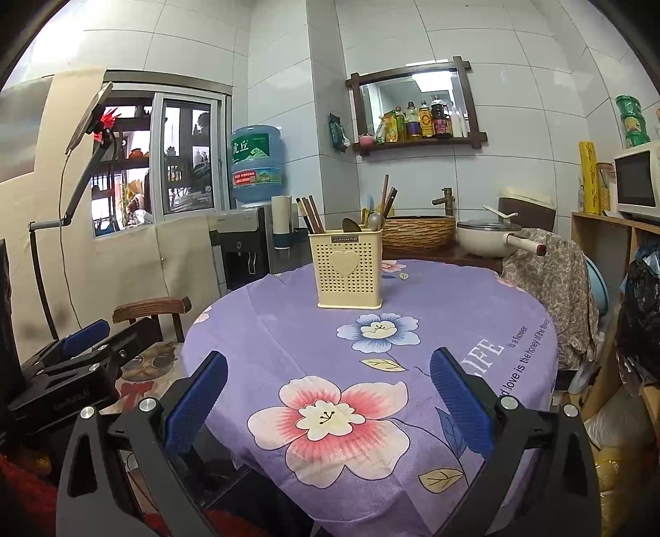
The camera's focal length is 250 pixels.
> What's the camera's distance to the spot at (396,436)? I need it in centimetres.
19.4
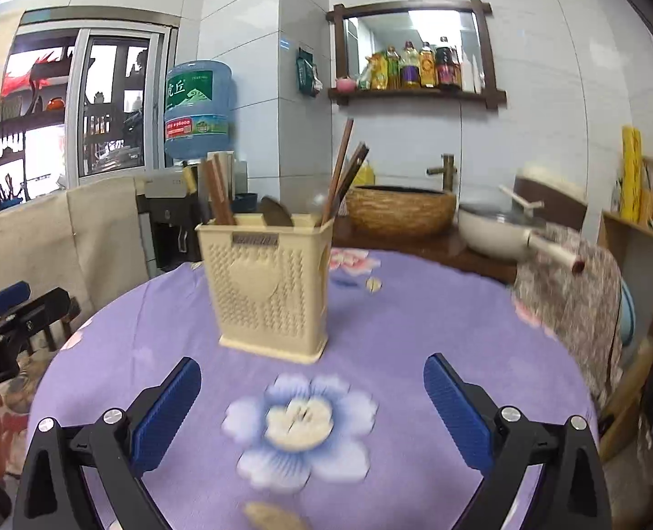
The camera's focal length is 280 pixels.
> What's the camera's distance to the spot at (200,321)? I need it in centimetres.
38.0
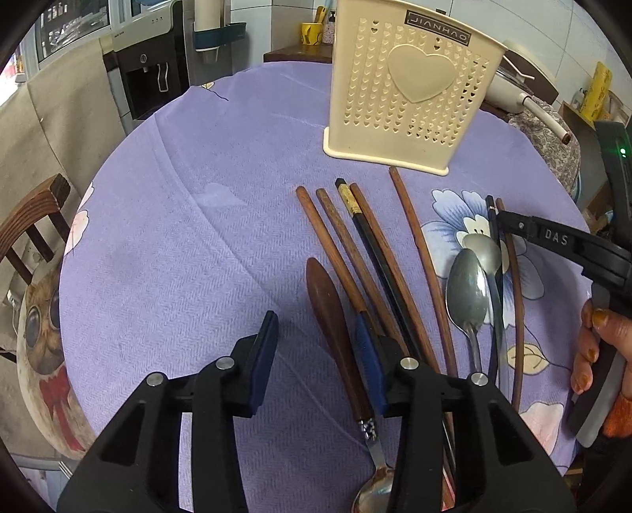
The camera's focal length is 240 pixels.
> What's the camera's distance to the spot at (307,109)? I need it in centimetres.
27.2
